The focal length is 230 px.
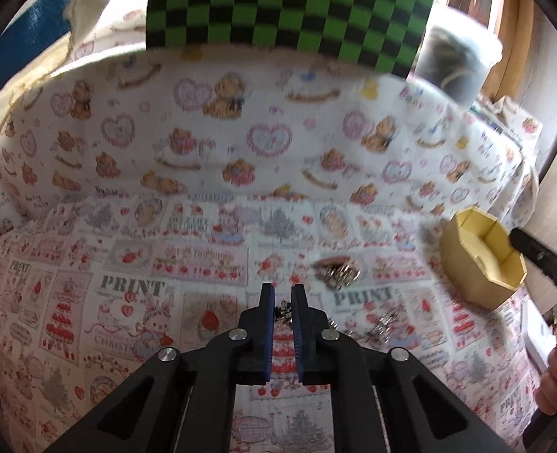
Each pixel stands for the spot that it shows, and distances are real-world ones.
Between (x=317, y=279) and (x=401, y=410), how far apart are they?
5.05 inches

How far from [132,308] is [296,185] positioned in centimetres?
17.5

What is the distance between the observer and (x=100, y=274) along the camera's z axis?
0.132 metres

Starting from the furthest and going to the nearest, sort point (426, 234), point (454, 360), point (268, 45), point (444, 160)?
point (426, 234), point (444, 160), point (454, 360), point (268, 45)

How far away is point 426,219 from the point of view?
0.808 feet

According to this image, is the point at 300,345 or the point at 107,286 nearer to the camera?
the point at 300,345

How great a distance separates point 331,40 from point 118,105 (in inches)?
6.34

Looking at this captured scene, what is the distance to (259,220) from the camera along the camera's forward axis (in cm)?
19.8

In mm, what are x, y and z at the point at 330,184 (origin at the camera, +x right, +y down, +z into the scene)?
(51, -41, 216)

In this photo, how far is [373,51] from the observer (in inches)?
4.06

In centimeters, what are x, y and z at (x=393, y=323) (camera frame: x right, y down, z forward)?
(8.9, 7.5, 14.9)

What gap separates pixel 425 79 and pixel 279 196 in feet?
0.680

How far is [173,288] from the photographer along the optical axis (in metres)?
0.141

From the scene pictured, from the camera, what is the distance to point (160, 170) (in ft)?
0.599

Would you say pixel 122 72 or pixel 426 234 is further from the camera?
pixel 426 234

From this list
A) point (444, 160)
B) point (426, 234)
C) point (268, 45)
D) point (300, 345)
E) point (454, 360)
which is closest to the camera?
point (300, 345)

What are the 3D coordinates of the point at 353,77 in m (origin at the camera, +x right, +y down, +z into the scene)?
(0.055, -0.110, 0.135)

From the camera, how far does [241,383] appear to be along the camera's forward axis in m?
0.065

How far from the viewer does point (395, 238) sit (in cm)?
21.2

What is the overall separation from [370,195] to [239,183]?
138 millimetres

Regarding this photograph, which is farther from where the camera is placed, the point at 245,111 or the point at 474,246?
the point at 474,246

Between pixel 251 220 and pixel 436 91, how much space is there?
214 millimetres

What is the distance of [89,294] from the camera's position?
0.393ft
